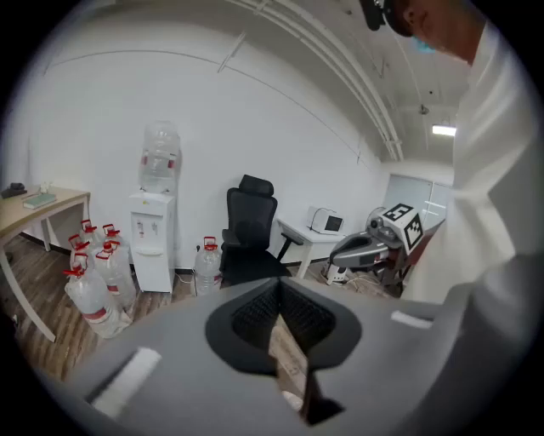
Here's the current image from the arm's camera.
1. Please tell me the depth of the surface at (262, 182) as seen from the camera. Use mm.
1266 mm
2. The surface at (165, 198) is it farther from camera than the big bottle at (160, 157)? (Y/N)
Y
3. How far away from the viewer does the surface at (265, 227) sit? Use mm.
1325 mm
